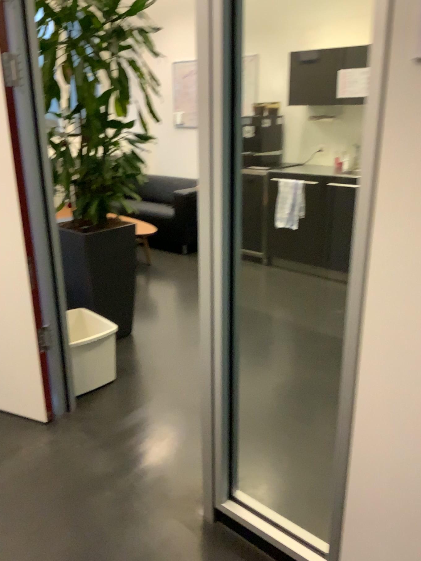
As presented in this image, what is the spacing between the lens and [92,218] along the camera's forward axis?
282cm

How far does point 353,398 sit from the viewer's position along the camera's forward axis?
125 centimetres

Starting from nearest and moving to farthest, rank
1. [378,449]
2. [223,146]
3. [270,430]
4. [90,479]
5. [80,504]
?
[378,449]
[223,146]
[80,504]
[90,479]
[270,430]

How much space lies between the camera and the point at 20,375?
235cm

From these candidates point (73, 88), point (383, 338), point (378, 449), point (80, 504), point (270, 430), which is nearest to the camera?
point (383, 338)

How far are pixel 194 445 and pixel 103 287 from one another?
1223 mm

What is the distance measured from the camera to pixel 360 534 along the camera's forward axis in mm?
1345

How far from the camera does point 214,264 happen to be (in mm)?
1467

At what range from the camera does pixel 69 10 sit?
2.45 meters

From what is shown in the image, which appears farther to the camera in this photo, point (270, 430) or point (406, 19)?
point (270, 430)

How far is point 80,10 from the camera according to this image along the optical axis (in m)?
2.53

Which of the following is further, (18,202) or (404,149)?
(18,202)

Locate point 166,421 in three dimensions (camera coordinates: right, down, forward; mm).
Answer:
(-207, 662, 2330)

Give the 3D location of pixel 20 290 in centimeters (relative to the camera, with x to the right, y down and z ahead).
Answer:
(-84, 4, 218)

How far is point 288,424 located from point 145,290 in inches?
79.8

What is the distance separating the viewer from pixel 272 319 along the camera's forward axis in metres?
3.44

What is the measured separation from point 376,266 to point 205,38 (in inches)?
28.4

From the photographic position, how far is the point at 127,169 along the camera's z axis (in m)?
2.78

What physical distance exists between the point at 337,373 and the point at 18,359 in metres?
1.66

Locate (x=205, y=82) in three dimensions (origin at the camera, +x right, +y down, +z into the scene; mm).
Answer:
(-13, -525, 1297)

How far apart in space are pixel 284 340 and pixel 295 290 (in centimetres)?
92

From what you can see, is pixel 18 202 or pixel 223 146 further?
pixel 18 202
